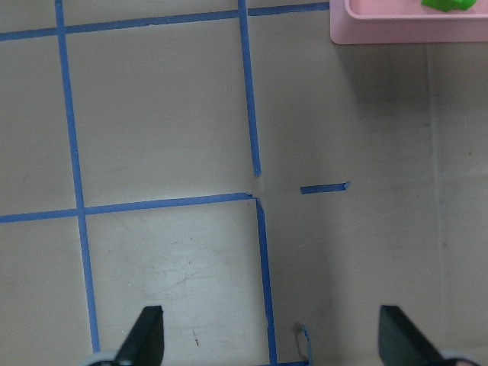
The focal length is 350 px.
(1) What vertical correction in the tool frame aligns the tool tip with the box near (397, 30)?
Solution: Up by 207 mm.
(2) Quick one: lateral offset from the jaws to the box near (397, 30)?
Solution: Right by 163 mm.
(3) What is the forward (approach-axis) distance from the jaw tips to the box near (397, 30)?
Solution: Roughly 280 mm.
